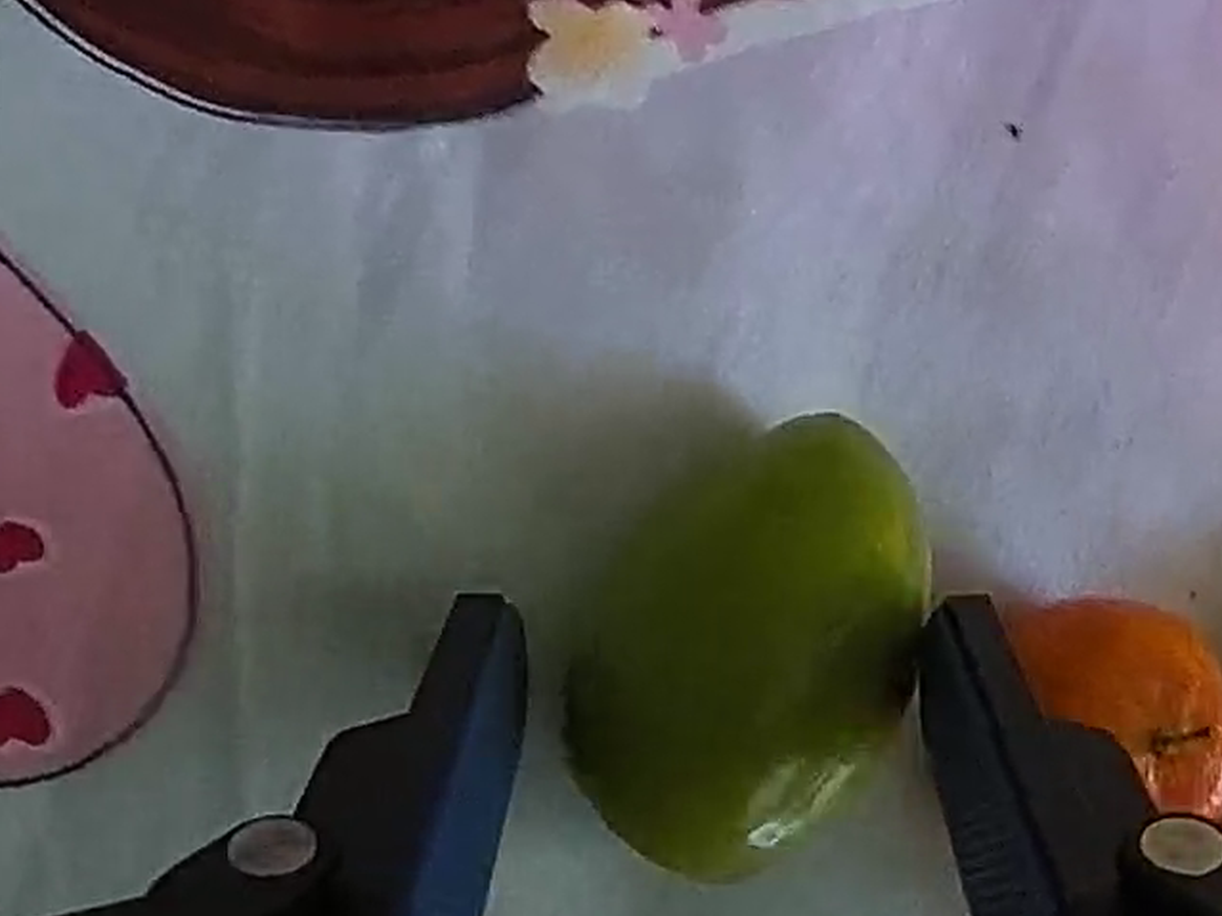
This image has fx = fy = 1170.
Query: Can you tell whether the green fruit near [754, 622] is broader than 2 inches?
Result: no
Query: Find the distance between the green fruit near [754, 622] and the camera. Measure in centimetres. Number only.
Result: 11.0
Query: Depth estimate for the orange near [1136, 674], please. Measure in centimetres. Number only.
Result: 13.3
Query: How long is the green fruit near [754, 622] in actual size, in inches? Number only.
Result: 1.9
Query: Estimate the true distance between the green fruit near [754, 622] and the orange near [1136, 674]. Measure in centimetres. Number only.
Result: 5.5
